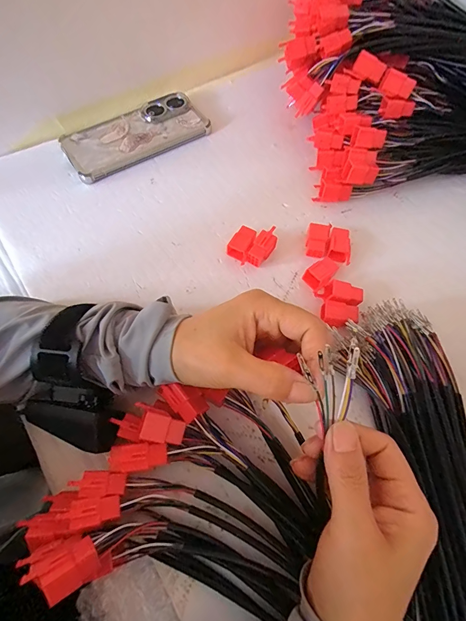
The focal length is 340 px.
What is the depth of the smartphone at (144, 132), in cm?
39.9
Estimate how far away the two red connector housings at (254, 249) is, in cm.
33.3
